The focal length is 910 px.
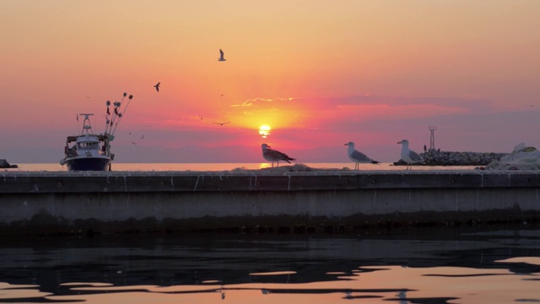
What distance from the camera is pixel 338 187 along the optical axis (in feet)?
82.9

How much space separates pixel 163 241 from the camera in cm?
2223

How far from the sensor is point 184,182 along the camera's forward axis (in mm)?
23984

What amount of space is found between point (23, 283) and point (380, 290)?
19.1 ft

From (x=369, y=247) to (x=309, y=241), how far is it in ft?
5.96

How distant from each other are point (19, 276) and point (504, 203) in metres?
16.9

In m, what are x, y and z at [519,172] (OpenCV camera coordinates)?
(7.71, 0.64, 28.25)

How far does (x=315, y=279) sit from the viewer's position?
15430mm

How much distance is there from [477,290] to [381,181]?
1199cm

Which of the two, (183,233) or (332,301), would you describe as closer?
(332,301)

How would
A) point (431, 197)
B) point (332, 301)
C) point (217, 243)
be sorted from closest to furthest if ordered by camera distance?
1. point (332, 301)
2. point (217, 243)
3. point (431, 197)

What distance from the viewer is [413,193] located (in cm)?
2667

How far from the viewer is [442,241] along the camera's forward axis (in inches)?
882

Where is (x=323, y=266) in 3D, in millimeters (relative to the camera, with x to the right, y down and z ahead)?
(1012, 2160, 17250)

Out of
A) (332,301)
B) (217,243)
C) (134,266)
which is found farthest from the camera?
(217,243)

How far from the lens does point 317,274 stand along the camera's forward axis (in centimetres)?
1611

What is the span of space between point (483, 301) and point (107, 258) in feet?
27.9

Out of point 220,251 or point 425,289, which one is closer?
point 425,289

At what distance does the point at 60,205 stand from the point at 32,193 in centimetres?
76

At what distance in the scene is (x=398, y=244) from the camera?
21719mm

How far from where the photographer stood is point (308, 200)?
25344 mm

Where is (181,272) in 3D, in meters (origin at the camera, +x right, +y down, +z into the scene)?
(-1.58, 2.15, 16.36)

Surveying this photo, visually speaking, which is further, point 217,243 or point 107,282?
point 217,243
